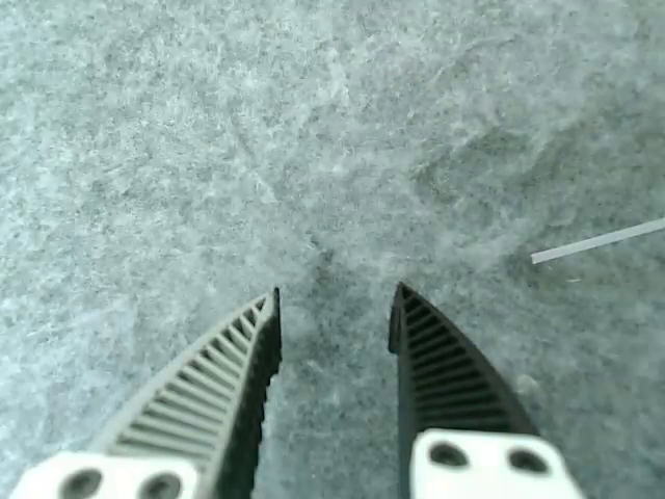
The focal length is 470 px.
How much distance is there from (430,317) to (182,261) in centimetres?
7.8

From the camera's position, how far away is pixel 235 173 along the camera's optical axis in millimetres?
151

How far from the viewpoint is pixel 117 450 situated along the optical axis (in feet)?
0.258

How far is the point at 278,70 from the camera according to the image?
158mm

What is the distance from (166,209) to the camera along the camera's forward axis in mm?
149

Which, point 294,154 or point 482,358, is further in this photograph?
point 294,154

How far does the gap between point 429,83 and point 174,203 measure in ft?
0.302

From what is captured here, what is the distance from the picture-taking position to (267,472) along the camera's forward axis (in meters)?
0.133

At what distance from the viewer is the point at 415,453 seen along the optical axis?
0.247ft

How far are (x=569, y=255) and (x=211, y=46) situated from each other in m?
0.135

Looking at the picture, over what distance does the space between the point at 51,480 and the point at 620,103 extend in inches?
7.07

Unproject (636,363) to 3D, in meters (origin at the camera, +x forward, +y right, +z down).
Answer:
(0.137, 0.089, 0.032)

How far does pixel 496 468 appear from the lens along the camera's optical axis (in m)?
0.073

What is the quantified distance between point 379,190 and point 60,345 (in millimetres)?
108

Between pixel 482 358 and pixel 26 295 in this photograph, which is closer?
pixel 482 358

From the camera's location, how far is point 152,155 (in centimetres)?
15.3

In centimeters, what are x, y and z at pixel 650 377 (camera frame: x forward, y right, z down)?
(13.6, 9.3, 3.6)

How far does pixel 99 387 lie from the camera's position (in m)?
0.139

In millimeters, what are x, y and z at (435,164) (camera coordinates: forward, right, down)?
(150, 33, -29)

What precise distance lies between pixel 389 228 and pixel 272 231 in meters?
0.036

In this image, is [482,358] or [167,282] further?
[167,282]
